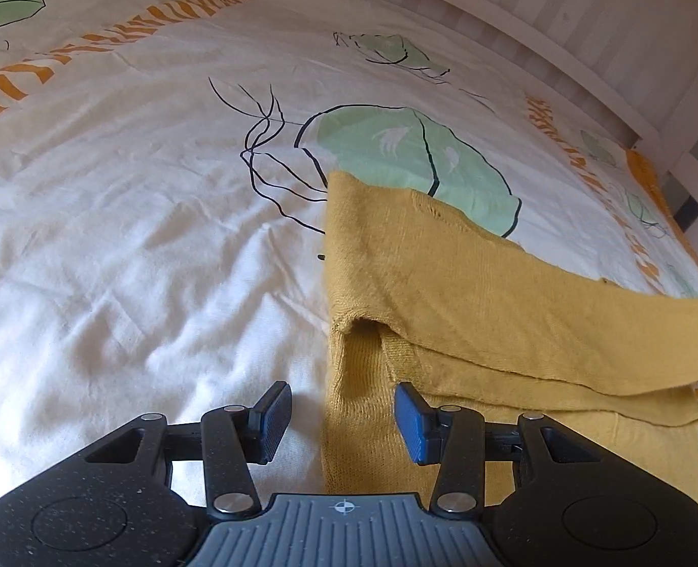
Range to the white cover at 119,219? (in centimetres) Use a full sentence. Looking through the camera, the white cover at 119,219 is about 17.3 cm away.
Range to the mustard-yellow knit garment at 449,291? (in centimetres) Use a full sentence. Looking through the camera, the mustard-yellow knit garment at 449,291 is about 22.5 cm away.
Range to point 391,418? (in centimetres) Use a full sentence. Looking through the camera, point 391,418 is about 15.8 cm away.
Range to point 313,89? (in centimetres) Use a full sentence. Looking through the camera, point 313,89 is about 40.2 cm away.
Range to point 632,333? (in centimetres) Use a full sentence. Looking through the camera, point 632,333 is about 27.6 cm away.
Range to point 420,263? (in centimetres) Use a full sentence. Looking through the camera, point 420,263 is about 23.5 cm away.
